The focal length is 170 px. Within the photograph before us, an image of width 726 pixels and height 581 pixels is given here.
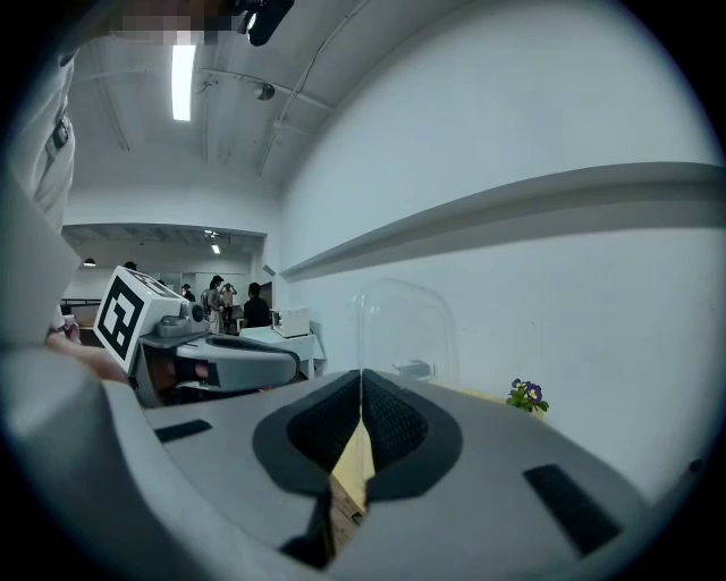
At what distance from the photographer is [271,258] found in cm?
228.9

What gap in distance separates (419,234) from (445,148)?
0.406 meters

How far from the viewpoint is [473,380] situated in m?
0.587

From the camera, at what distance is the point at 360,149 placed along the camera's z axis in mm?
930

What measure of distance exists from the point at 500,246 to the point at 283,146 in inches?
102.16

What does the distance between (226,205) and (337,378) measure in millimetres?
2822

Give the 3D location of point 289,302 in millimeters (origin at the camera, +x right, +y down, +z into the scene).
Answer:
(-1062, 210, 2377)

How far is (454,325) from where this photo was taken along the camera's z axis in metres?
0.674

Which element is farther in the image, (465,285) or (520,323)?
(465,285)

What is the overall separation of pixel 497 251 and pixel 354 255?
88.4 centimetres

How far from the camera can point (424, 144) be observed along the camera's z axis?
589 millimetres

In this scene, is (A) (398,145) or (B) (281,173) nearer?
(A) (398,145)

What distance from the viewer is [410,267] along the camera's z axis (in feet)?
2.801

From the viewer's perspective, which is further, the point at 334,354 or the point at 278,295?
the point at 278,295

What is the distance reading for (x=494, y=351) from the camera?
539mm

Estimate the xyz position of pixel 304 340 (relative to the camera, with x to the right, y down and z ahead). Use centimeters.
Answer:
(-51.2, 46.9, 143.0)

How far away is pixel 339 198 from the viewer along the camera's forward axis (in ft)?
3.588
